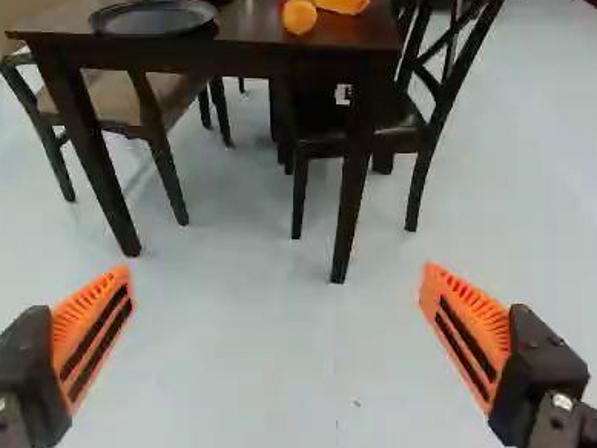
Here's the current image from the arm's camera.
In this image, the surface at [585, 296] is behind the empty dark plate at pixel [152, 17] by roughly forty centimetres.
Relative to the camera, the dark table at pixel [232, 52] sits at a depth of sixty-seven centimetres.
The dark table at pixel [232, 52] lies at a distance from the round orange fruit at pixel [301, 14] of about fifteen centimetres.
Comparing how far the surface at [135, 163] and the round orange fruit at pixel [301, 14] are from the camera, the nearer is the round orange fruit at pixel [301, 14].
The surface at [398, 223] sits one hundred thirty-two centimetres from the camera.
